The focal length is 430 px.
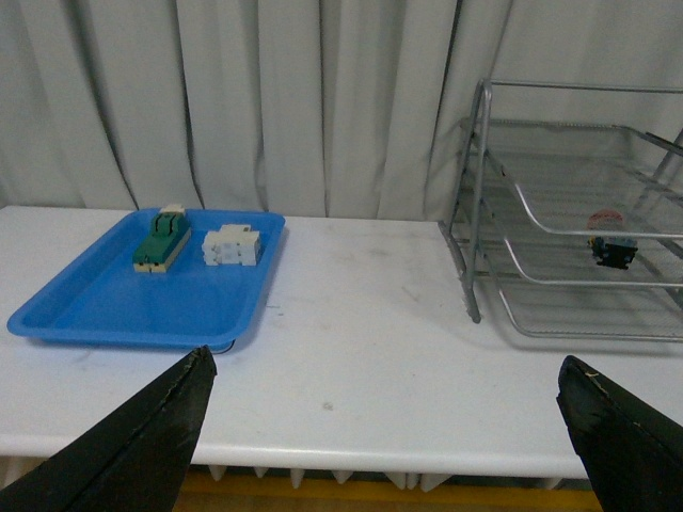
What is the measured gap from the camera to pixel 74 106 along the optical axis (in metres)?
0.65

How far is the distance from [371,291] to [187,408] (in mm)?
502

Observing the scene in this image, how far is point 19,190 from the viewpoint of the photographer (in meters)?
0.77

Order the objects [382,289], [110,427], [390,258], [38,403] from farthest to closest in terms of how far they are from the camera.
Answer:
1. [390,258]
2. [382,289]
3. [38,403]
4. [110,427]

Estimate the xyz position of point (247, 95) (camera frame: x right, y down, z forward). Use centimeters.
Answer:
(-14.2, -25.2, 64.1)

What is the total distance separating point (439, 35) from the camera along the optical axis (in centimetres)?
58.4

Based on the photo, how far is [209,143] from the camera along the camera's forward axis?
69.1 cm

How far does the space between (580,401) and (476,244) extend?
0.49 meters

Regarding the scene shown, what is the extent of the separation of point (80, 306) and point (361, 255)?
0.39 meters

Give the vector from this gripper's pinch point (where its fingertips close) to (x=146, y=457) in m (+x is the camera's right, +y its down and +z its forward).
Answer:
(-0.043, 0.012, -0.029)

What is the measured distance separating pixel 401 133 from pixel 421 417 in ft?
1.43

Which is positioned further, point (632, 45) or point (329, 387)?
point (632, 45)

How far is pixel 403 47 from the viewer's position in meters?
0.59

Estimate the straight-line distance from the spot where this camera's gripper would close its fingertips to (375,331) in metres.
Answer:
0.42

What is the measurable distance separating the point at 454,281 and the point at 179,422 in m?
0.56

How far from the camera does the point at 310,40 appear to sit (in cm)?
59.9

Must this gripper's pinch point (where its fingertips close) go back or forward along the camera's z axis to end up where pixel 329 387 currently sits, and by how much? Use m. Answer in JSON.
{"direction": "forward", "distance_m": 0.333}

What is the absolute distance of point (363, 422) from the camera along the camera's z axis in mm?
398

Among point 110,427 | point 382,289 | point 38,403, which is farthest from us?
point 382,289

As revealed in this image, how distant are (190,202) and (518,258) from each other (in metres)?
0.56

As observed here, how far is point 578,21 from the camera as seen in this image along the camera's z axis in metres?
0.57

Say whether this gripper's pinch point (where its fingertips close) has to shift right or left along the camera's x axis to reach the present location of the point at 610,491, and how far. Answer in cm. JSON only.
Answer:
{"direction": "right", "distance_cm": 4.3}

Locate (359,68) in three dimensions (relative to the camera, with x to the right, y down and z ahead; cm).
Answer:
(2.6, -28.3, 62.0)

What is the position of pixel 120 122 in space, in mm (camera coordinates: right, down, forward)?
(-353, -223, 674)

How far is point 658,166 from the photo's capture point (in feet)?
1.98

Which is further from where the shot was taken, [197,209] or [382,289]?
[197,209]

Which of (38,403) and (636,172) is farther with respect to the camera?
(636,172)
